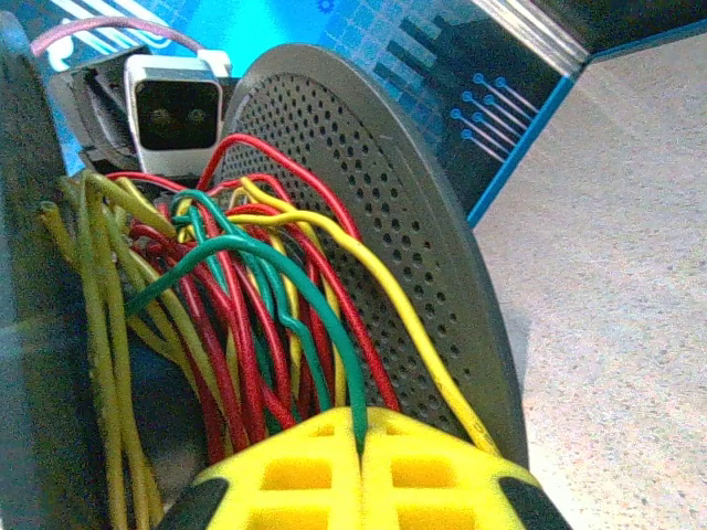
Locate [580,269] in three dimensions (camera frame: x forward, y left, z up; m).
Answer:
(0.490, -0.257, -0.001)

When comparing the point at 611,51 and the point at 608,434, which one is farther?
the point at 611,51

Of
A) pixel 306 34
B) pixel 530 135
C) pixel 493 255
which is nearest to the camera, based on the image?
pixel 493 255

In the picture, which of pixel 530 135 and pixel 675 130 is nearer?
pixel 675 130

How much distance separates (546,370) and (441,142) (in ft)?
1.627

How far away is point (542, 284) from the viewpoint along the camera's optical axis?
0.534 metres

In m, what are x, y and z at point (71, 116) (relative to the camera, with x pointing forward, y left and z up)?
(0.297, 0.197, 0.106)

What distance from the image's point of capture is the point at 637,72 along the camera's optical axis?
23.23 inches

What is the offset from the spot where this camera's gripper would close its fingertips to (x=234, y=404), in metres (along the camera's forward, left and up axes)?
(0.015, 0.032, 0.001)

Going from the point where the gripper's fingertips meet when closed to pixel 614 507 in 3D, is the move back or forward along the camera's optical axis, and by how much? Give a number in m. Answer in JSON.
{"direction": "forward", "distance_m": 0.232}

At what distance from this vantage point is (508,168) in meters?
0.811

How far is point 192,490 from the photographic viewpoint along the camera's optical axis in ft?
0.200

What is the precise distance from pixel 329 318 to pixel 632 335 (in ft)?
1.312

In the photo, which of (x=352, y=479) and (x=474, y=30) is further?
(x=474, y=30)

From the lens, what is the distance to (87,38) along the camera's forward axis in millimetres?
702

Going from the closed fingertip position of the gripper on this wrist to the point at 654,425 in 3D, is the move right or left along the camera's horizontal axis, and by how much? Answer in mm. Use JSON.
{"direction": "right", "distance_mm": 229}

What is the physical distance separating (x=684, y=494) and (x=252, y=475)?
13.76 inches

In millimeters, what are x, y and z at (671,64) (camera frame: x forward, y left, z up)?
(537, -396, 257)

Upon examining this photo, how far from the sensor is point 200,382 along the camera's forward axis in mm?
112

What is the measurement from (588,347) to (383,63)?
1.918 ft

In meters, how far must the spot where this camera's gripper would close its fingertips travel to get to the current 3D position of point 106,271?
0.072

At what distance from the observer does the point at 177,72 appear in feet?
0.691

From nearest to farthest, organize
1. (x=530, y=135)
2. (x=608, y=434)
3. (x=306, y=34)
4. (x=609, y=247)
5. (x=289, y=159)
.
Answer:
(x=289, y=159)
(x=608, y=434)
(x=609, y=247)
(x=306, y=34)
(x=530, y=135)

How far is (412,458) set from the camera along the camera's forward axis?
71 millimetres

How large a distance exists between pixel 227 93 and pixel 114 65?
114 millimetres

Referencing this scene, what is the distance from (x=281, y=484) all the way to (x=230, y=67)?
0.218 meters

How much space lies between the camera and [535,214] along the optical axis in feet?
2.067
